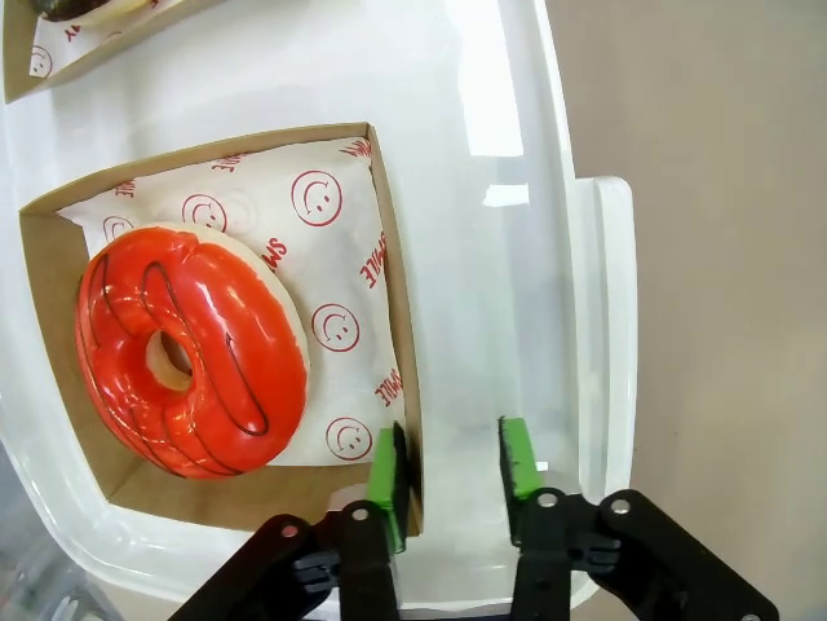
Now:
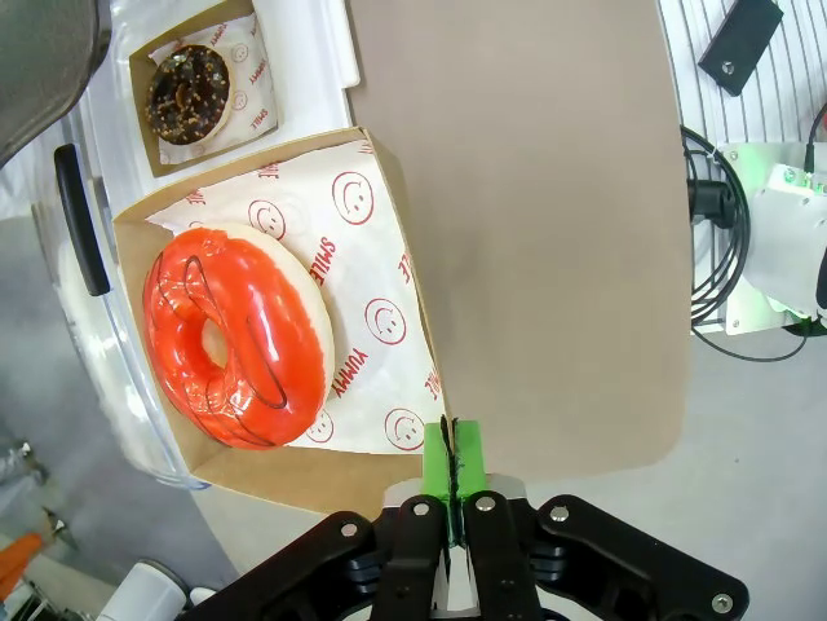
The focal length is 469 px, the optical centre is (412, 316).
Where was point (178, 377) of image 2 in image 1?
moved
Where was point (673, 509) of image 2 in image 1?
hidden
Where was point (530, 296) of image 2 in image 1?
[808, 395]
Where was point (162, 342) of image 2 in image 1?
moved
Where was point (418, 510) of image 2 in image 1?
on the gripper
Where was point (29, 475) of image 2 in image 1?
out of view
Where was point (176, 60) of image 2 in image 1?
out of view
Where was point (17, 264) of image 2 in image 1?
out of view
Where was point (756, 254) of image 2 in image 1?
out of view
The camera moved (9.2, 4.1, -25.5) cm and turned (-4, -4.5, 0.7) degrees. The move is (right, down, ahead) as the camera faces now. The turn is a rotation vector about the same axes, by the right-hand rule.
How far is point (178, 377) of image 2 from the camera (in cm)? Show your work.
Same point in image 1: it moved, so can't triangulate
Estimated depth ~ 16.7 cm
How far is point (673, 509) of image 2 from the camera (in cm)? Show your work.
Same point in image 1: hidden, so can't triangulate
Estimated depth ~ 133.5 cm
